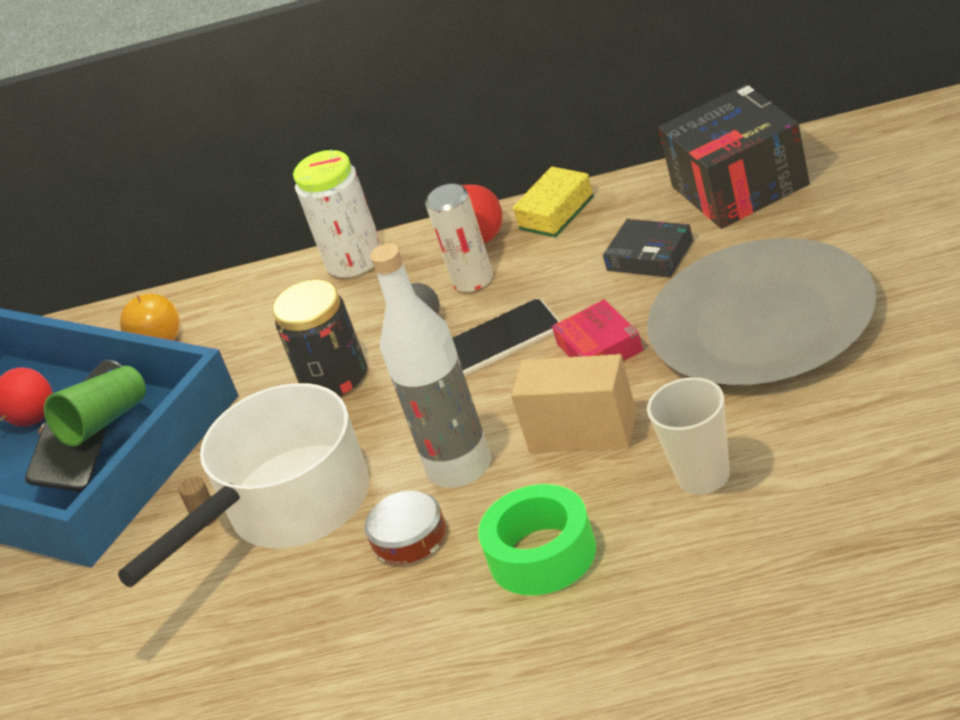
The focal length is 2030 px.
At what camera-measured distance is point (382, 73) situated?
2823 mm

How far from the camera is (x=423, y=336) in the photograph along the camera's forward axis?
2126 mm

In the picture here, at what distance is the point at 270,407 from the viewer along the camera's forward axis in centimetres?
232.0

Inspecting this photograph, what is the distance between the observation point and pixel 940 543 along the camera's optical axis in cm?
199.7

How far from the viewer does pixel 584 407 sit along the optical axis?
2.193 meters

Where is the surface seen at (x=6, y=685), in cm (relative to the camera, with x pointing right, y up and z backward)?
(-50.9, -35.0, -218.0)

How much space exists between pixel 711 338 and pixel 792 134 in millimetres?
305

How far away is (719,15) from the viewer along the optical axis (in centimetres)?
280.3

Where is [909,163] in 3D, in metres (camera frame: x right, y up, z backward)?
(0.528, 0.242, -2.492)

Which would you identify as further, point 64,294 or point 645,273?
point 64,294

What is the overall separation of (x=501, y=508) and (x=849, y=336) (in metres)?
0.443

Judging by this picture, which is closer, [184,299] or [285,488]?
[285,488]

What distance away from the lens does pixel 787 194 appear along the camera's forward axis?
2502 mm

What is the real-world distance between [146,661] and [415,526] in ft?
1.049

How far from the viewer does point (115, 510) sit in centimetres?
231.4

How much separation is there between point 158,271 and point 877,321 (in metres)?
1.176

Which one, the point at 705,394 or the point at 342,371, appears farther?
the point at 342,371
